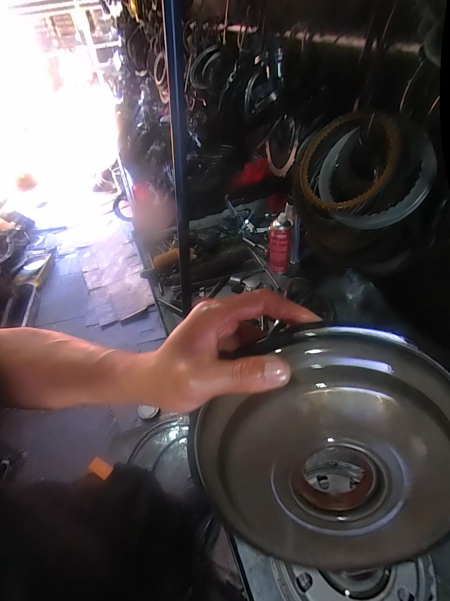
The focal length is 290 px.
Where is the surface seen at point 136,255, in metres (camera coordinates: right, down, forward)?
(-0.706, -0.361, 2.322)

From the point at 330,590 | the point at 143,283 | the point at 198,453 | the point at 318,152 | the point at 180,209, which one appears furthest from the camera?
the point at 143,283

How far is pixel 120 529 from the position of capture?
0.38m

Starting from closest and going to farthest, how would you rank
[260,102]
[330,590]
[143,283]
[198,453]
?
1. [198,453]
2. [330,590]
3. [260,102]
4. [143,283]

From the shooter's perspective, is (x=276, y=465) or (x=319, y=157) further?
(x=319, y=157)

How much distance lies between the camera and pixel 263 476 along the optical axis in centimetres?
23.0

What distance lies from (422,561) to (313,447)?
0.34 metres

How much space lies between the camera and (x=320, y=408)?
208 mm

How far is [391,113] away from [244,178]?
78.7 centimetres

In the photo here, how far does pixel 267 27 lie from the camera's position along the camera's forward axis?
839 millimetres

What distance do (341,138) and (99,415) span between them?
4.801ft

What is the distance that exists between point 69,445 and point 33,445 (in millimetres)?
155

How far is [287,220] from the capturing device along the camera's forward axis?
82.9 centimetres

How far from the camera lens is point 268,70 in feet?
2.52

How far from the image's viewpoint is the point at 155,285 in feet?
2.91

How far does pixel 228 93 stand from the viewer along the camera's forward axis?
857 millimetres

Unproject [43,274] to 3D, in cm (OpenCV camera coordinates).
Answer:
(-140.6, -20.0, 222.7)

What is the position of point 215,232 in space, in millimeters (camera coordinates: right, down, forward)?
(-35, -242, 1031)

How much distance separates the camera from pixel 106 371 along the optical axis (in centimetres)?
25.7

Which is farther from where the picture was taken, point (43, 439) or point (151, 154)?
point (151, 154)

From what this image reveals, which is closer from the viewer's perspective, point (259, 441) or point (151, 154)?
point (259, 441)

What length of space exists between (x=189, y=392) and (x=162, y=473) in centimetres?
122.7

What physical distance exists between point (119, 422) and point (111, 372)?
1.30 metres
